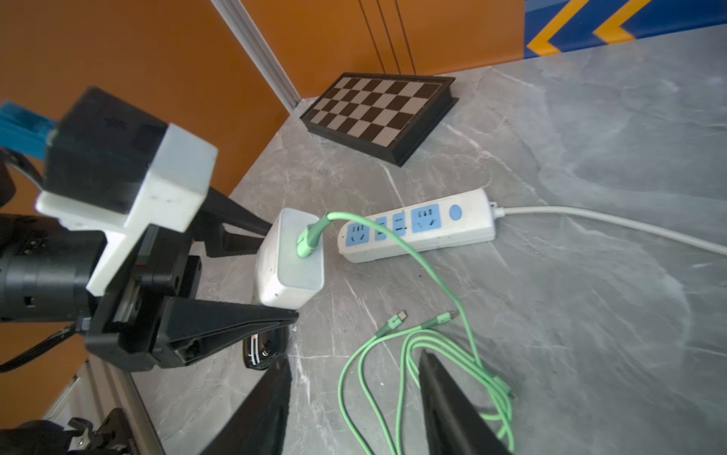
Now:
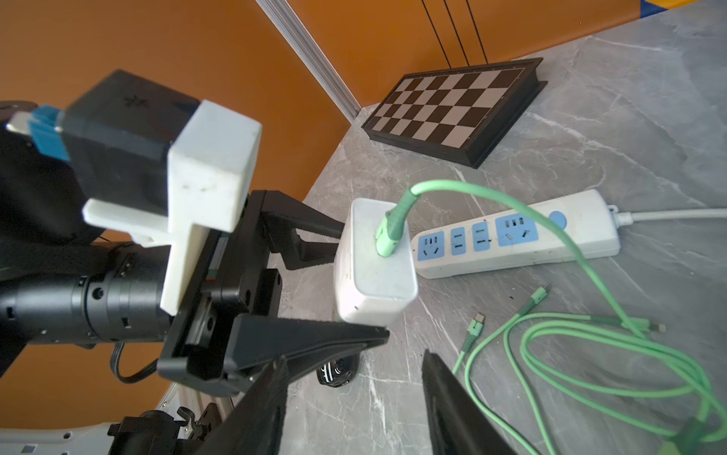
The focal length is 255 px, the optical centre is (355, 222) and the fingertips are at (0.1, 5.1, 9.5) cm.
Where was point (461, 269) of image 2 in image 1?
[382, 253]
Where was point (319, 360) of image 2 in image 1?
[239, 335]
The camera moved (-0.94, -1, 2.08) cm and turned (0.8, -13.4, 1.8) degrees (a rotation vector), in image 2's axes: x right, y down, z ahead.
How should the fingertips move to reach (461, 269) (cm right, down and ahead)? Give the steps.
Match in image 1: (382, 253)
Lens distortion: small
Without the rotation = (382, 253) rotated by (-0.8, 13.4, -1.8) degrees = (446, 257)
Parallax in x = 446 - 461 = -15 px
Pixels from centre = 446 - 355 = 91 px
Depth = (focal length * move right - pixels from centre * move ahead) / parallax = (255 * (-0.94) - 91 * 2.08) / (-15) = (-239.7 - 189.28) / (-15) = -428.98 / (-15) = 28.6 cm
Right of the camera: about 11.8 cm
Down from the camera: about 4.9 cm
From the fingertips = (right, down, depth) - fingertips = (11.8, 4.9, 28.6) - (0.1, 5.1, 9.5) = (11.7, -0.2, 19.1) cm
Between the fingers? no
